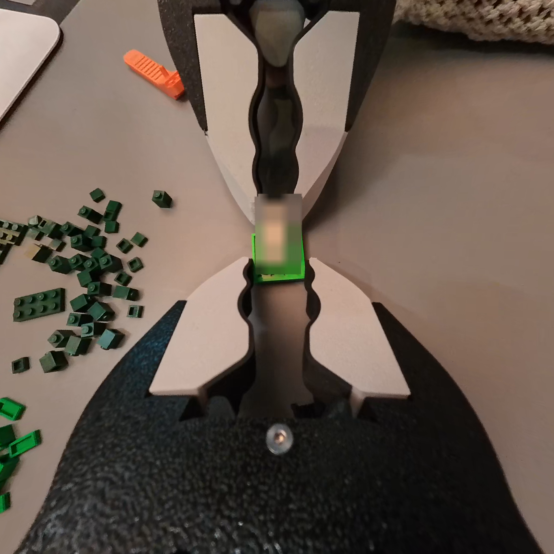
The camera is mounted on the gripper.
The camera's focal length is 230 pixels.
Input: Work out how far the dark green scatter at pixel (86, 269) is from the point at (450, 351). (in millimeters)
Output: ~227 mm
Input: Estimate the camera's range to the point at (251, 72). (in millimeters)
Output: ~103 mm
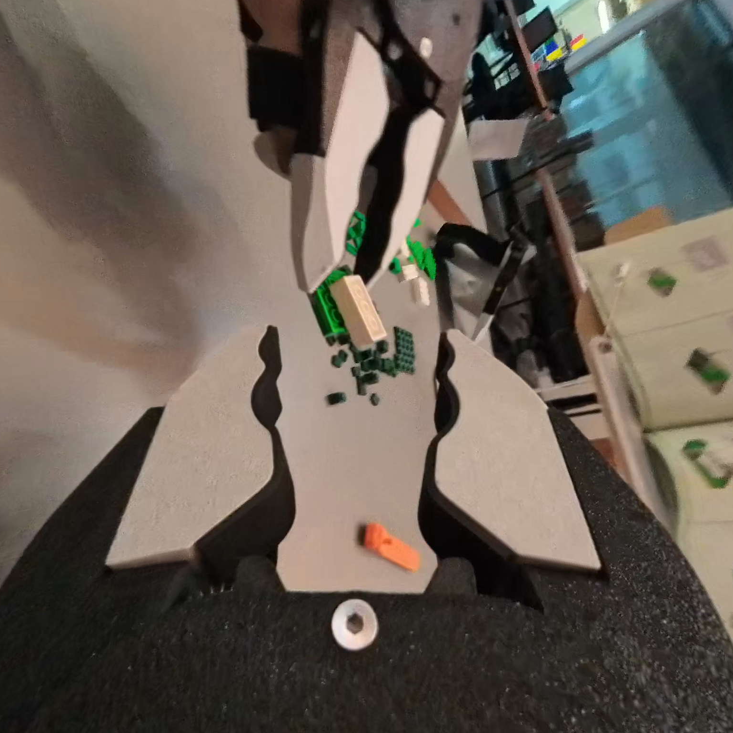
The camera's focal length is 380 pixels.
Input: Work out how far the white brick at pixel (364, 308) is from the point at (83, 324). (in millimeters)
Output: ~126 mm
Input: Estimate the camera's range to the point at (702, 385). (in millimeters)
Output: ~335 mm
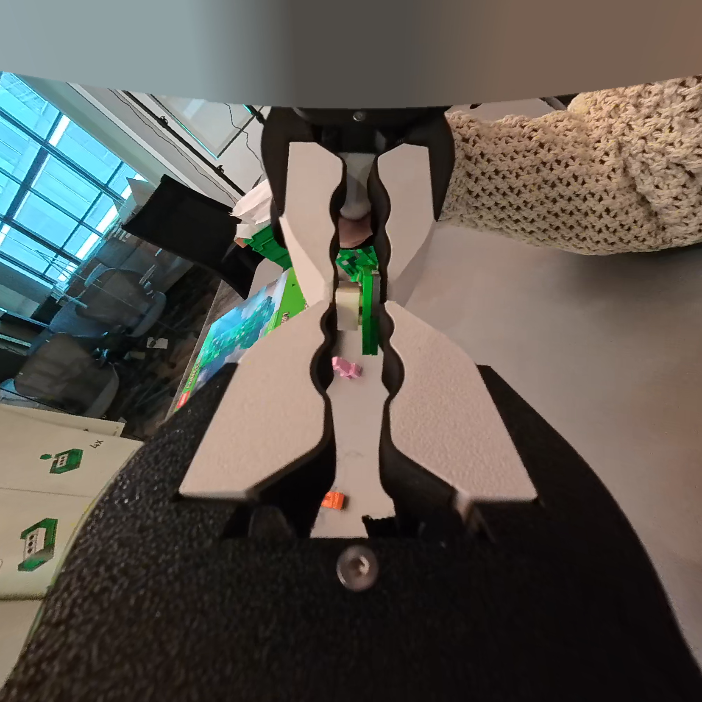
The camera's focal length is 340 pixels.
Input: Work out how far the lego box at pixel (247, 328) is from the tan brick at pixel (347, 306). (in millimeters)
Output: ~506 mm
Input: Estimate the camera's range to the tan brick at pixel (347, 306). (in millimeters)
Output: ~138 mm
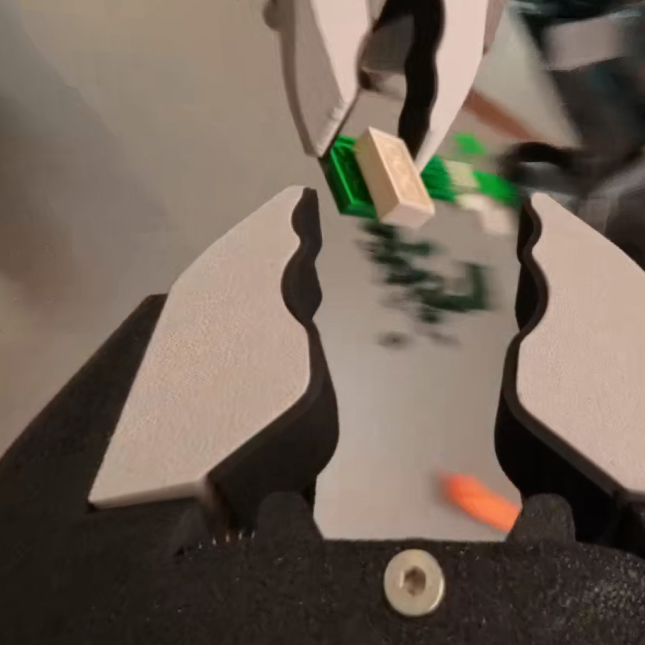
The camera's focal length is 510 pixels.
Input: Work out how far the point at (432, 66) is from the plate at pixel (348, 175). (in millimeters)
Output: ~51 mm
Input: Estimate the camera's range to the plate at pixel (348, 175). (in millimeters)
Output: ~157 mm
